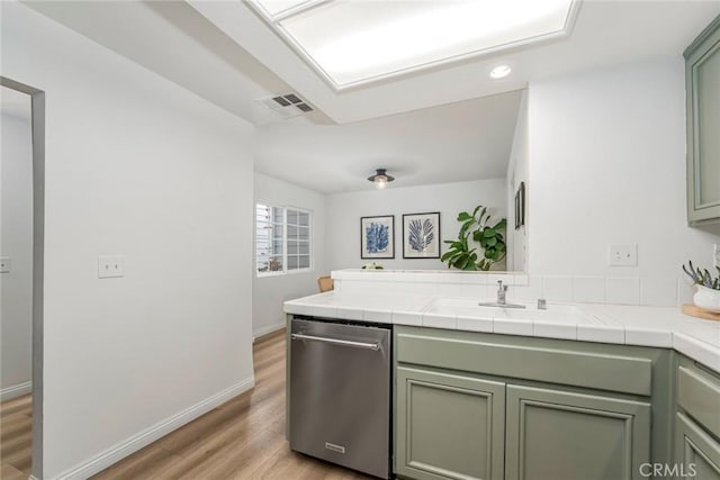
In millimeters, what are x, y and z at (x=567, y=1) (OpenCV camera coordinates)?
(920, -1057, 1370)

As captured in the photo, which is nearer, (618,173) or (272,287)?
(618,173)

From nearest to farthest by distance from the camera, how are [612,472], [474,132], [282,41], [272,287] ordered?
1. [612,472]
2. [282,41]
3. [474,132]
4. [272,287]

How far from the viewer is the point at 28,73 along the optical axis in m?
1.45

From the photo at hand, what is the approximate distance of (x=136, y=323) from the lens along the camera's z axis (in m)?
1.88

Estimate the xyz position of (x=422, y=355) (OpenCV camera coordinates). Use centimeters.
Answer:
(30, 55, 147)

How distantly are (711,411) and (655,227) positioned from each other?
3.47ft

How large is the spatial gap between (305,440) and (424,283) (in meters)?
1.16

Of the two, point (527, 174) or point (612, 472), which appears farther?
point (527, 174)

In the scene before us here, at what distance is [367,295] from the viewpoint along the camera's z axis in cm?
215

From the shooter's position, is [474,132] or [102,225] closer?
[102,225]

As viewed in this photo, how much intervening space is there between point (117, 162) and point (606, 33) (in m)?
2.64

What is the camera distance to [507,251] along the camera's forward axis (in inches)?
170

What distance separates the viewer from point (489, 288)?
1918 mm

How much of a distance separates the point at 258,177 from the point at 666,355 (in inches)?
175

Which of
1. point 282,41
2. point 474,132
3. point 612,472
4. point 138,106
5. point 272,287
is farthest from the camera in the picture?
point 272,287

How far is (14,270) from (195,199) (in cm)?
177

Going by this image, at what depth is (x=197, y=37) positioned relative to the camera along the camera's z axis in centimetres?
162

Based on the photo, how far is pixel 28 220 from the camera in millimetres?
2637

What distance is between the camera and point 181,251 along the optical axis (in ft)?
7.09

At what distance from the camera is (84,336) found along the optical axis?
164cm

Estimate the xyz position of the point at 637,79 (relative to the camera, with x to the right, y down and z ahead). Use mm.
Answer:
(1507, -874, 1681)

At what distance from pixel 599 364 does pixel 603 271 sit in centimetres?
75
